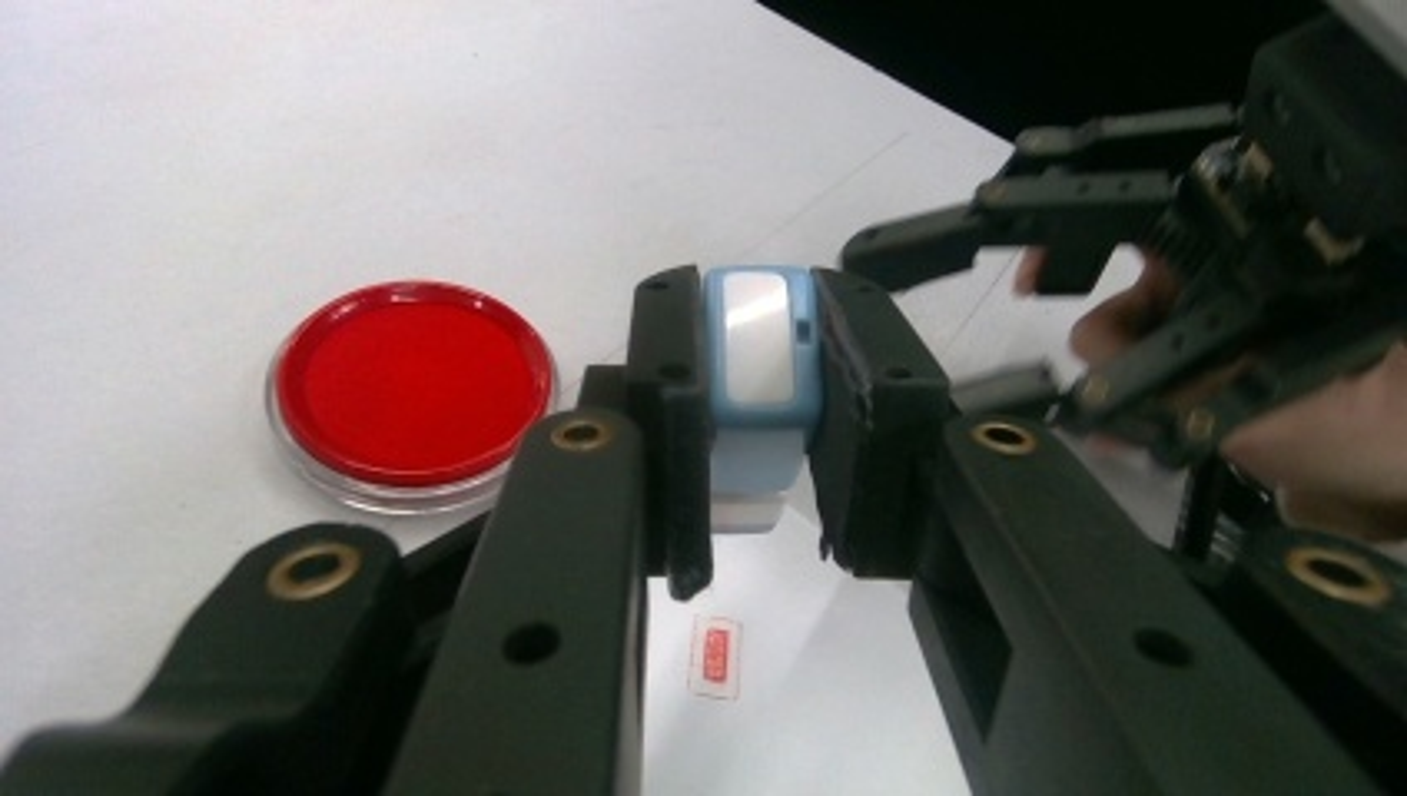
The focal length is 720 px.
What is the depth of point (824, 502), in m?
0.10
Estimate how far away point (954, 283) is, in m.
0.34
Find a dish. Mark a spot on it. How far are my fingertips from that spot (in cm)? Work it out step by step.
Where the fingertips would meet: at (735, 367), depth: about 10.8 cm
Dish: at (409, 386), depth: about 20.8 cm
Forward = object depth - fingertip depth = 20.8 - 10.8 = 10.0 cm
Right of the fingertips: about -9.0 cm
Down from the fingertips: about 0.1 cm
Straight-line distance = sqrt(forward^2 + right^2 + down^2) = sqrt(10.0^2 + (-9.0)^2 + 0.1^2) = 13.5 cm
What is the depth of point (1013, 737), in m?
0.06
